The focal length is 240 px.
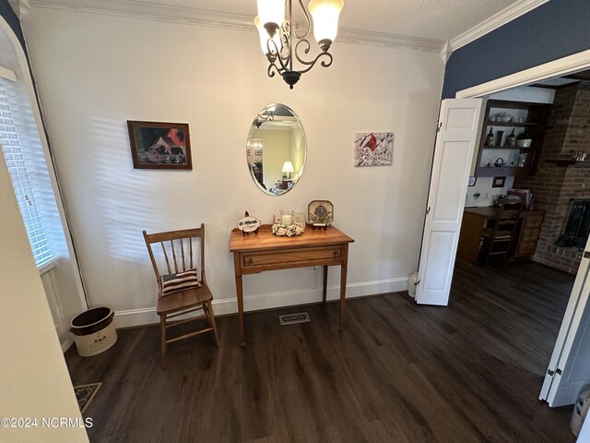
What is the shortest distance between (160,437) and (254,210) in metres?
1.72

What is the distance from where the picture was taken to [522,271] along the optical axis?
3.49 m

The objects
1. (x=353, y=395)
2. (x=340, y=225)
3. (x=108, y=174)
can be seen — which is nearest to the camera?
(x=353, y=395)

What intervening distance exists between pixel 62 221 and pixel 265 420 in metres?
2.17

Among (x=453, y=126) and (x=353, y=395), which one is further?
(x=453, y=126)

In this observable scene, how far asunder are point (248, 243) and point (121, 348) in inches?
56.9

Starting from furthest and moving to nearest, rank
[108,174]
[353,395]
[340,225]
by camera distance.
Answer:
[340,225], [108,174], [353,395]

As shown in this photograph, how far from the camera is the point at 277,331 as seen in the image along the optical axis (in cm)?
225

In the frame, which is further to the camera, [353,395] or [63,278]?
[63,278]

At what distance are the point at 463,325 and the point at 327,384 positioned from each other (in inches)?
62.1

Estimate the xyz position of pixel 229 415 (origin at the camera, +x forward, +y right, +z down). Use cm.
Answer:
(151, -42, 124)

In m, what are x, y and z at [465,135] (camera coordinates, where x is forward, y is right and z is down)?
(2.32, 1.67, -0.85)

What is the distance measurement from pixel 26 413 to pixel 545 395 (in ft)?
8.69

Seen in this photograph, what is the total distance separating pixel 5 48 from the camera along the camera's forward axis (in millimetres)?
1606

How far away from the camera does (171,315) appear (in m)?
2.29

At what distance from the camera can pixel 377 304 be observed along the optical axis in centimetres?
270

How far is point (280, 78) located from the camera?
213 cm

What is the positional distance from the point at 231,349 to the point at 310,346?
0.68 metres

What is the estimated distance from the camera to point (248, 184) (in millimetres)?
2270

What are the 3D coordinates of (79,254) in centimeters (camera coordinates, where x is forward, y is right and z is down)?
(209, -190, 29)

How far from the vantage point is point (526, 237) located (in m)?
3.72

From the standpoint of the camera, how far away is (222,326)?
233 cm
